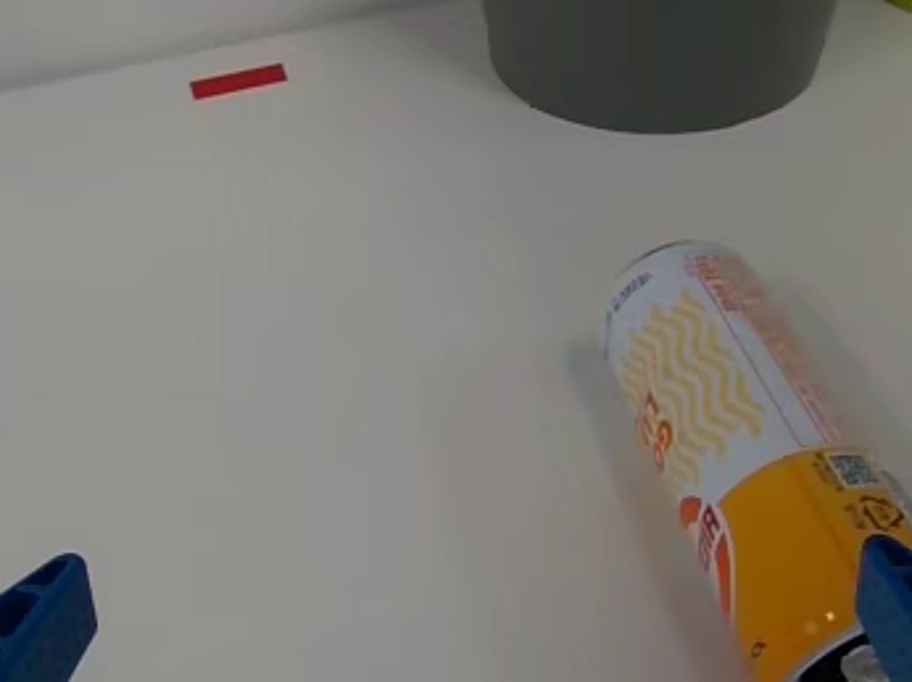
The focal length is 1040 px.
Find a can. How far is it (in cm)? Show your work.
Position in the image: (755, 462)
Opposite edges: (681, 527), (853, 441)
Size in the image = sqrt((853 - 681)**2 + (527 - 441)**2) = 192 px
True size ~ 4.9 cm
Distance = focal length * true size / size in the image = 1040 * 4.9 / 192 = 26.5 cm
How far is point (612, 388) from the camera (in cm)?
33.8
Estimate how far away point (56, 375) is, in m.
0.359
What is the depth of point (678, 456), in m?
0.273
